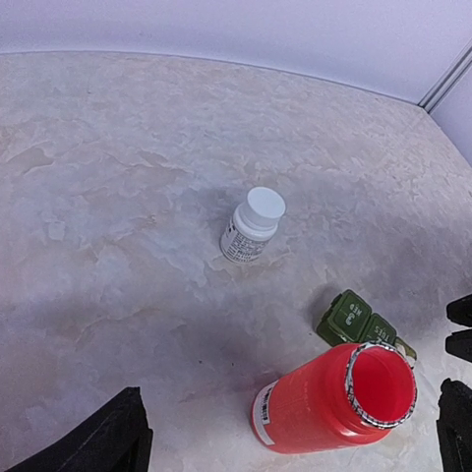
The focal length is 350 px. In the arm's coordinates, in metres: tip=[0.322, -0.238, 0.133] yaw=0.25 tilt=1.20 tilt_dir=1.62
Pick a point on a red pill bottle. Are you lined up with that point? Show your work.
Red pill bottle: pixel (342, 400)
Going straight down, the gripper lands at: (199, 441)
Error right in the image ≈ 0.038 m
Error up in the image ≈ 0.011 m
Image right, in the arm's axes = (cos(yaw), sin(yaw)) = (cos(0.25), sin(0.25)) = (0.969, 0.247)
Image up, in the arm's axes = (-sin(yaw), cos(yaw)) = (-0.247, 0.969)
Move = error right × image right + error up × image up = 0.038 × (0.969, 0.247) + 0.011 × (-0.247, 0.969) = (0.034, 0.020) m
Target = tip + move = (0.322, -0.238) + (0.034, 0.020) = (0.356, -0.218) m
Distance to move = √(0.034² + 0.020²) = 0.039 m
Lined up (within 0.02 m)? 0.039 ≥ 0.02, so no
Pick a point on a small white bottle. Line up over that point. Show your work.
Small white bottle: pixel (253, 225)
Going straight down, the gripper lands at: (199, 441)
Error right in the image ≈ 0.011 m
Error up in the image ≈ 0.137 m
Image right, in the arm's axes = (cos(yaw), sin(yaw)) = (cos(0.25), sin(0.25)) = (0.969, 0.247)
Image up, in the arm's axes = (-sin(yaw), cos(yaw)) = (-0.247, 0.969)
Move = error right × image right + error up × image up = 0.011 × (0.969, 0.247) + 0.137 × (-0.247, 0.969) = (-0.023, 0.135) m
Target = tip + move = (0.322, -0.238) + (-0.023, 0.135) = (0.299, -0.103) m
Distance to move = √((-0.023)² + 0.135²) = 0.137 m
Lined up before the move (within 0.02 m)? 0.137 ≥ 0.02, so no
